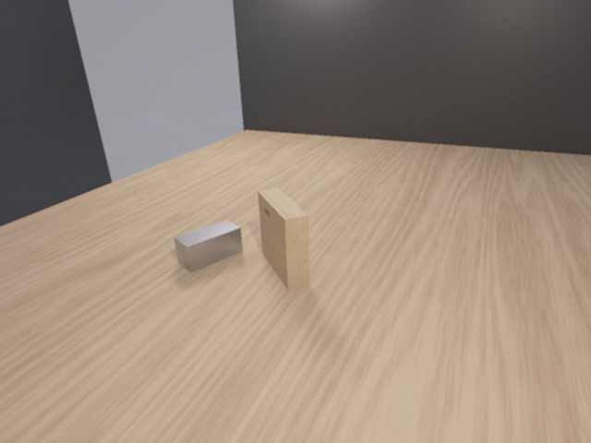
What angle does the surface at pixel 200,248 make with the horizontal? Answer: about 89°
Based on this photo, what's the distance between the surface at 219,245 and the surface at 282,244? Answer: about 11.4 centimeters
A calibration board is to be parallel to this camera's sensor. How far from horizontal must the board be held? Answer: about 65°
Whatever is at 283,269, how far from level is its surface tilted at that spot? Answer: about 90°
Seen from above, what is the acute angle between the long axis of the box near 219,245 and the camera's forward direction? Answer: about 49°
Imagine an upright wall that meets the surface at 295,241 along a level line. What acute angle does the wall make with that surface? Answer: about 0°
